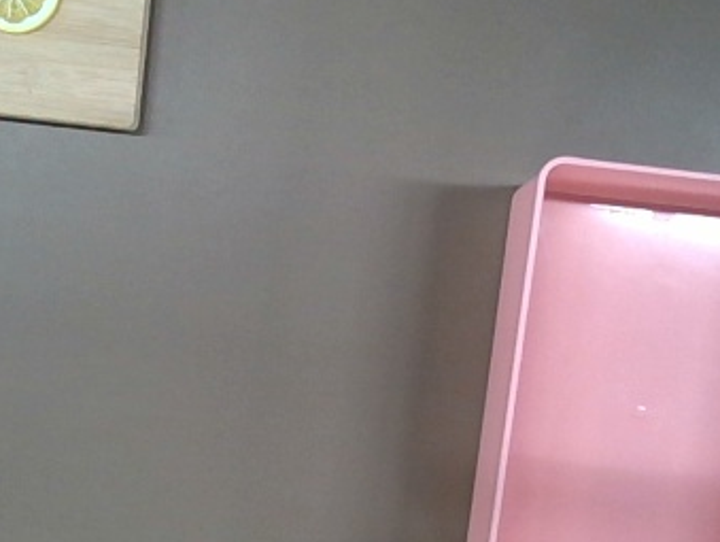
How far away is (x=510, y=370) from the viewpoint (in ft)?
1.662

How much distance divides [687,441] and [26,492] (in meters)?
0.482

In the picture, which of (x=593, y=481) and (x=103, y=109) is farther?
(x=593, y=481)

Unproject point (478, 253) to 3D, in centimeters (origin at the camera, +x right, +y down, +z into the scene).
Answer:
(8.3, -1.1, 58.6)

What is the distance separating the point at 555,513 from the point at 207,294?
0.299m

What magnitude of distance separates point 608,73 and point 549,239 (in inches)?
4.72

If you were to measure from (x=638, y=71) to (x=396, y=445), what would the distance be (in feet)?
1.019

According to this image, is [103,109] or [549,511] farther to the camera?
[549,511]

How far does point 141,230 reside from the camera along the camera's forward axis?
1.877 feet

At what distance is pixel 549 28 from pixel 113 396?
39.7 centimetres

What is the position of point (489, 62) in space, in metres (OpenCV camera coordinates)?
(0.088, -0.141, 0.581)

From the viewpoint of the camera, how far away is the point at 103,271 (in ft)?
1.875

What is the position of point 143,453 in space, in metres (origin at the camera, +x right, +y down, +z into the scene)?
(-0.156, 0.132, 0.579)

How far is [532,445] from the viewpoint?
59.3 cm

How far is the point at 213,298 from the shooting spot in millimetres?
577

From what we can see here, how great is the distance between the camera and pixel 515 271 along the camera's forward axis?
537 millimetres

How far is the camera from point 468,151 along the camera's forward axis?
583 mm

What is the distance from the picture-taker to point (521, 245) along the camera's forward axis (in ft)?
1.715

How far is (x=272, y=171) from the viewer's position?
576 millimetres

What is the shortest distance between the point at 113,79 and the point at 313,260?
18.1 centimetres
